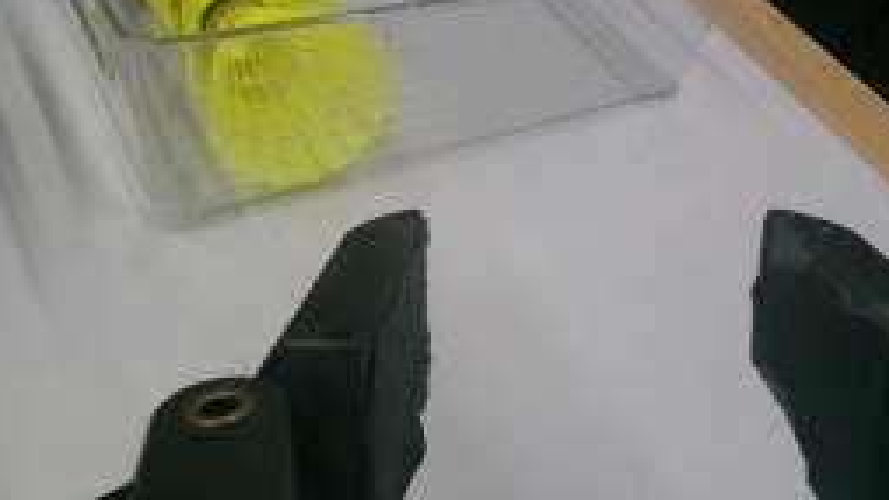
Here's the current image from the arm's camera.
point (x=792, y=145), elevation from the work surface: 0.0 centimetres
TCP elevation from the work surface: 13.2 centimetres
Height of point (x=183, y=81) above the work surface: 6.2 centimetres
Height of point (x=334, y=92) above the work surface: 4.6 centimetres
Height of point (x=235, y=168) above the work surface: 2.0 centimetres
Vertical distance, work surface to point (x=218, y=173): 1.9 centimetres
